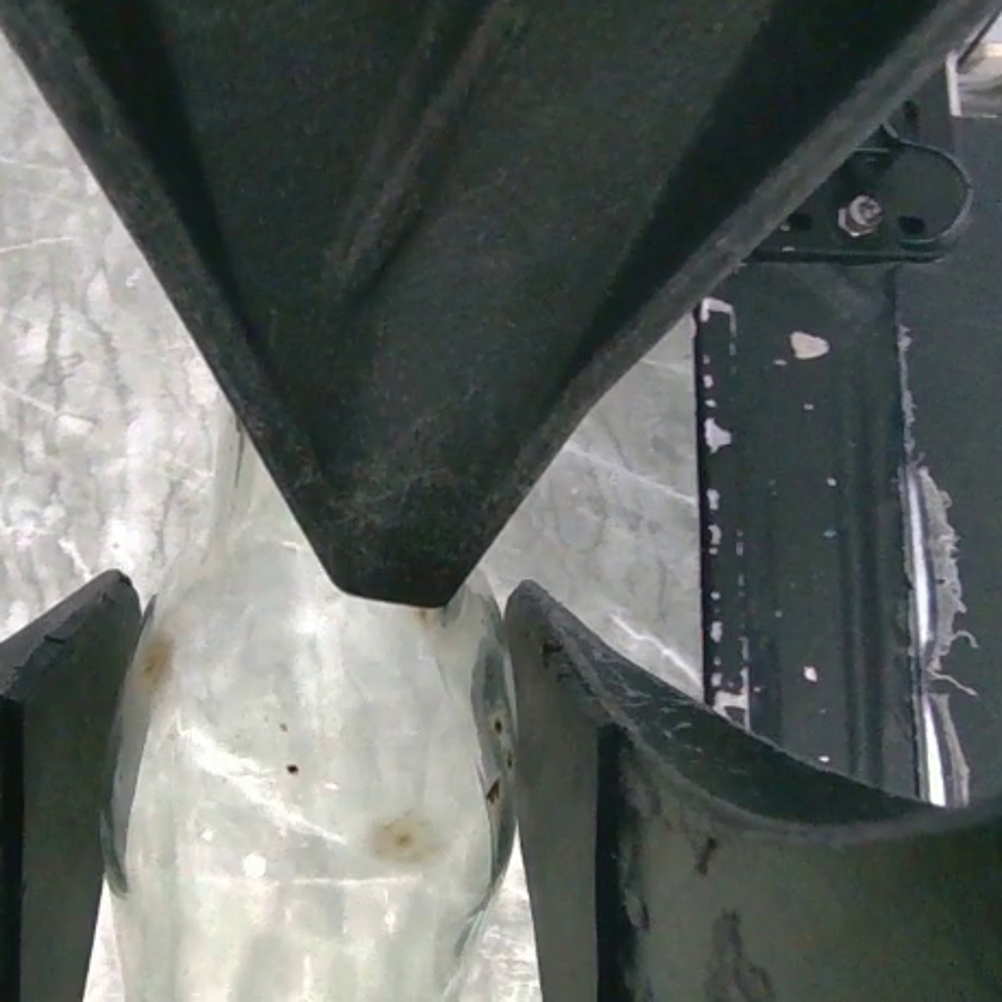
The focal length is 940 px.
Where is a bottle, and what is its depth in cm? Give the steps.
Position in the image: (310, 807)
Opposite edges: (120, 710), (512, 710)
Apparent size = 512 - 120 = 392 px
Real size: about 5.2 cm
Distance from the camera = focal length * real size / apparent size = 940 * 5.2 / 392 = 12.5 cm
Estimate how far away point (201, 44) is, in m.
0.05
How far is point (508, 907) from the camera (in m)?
0.27
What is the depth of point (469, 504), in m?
0.08
